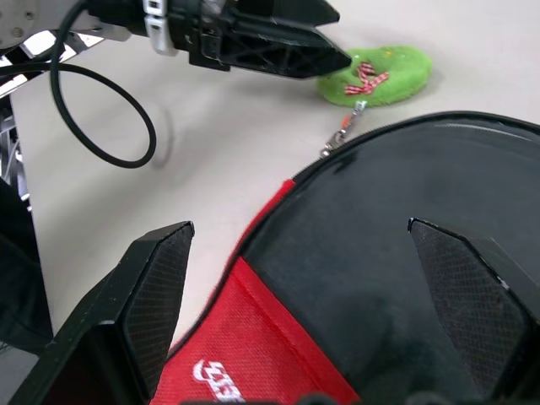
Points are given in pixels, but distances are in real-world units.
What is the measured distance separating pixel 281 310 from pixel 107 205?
0.551ft

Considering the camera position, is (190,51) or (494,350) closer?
(494,350)

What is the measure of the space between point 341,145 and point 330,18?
0.112 metres

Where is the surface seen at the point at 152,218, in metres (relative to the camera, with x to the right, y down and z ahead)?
(-0.082, 0.011, 0.238)

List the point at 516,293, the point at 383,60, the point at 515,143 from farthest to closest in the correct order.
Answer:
the point at 383,60
the point at 515,143
the point at 516,293

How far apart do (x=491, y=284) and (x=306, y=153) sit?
0.569 ft

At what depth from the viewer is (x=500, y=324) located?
64 millimetres

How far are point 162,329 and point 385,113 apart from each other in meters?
0.214

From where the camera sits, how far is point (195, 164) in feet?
0.846

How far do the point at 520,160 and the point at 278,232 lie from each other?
136mm

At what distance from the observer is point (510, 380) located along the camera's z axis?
0.063 meters

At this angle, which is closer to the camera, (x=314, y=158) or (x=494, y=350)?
(x=494, y=350)

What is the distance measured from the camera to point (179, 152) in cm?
27.0

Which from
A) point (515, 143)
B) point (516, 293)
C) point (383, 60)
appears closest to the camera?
point (516, 293)

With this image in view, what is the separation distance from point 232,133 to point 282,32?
87 mm

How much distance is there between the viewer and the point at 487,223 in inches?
6.42

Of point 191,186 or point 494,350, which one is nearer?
point 494,350

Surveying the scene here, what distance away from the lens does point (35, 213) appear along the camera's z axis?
267mm

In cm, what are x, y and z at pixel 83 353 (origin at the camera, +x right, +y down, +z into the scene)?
(-3.1, 2.6, 5.6)

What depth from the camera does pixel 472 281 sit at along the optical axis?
0.240 ft

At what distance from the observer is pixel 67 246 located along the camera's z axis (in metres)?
0.240

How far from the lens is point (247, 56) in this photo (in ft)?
0.718

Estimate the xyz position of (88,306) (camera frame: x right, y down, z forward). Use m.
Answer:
(-0.034, 0.020, 0.063)
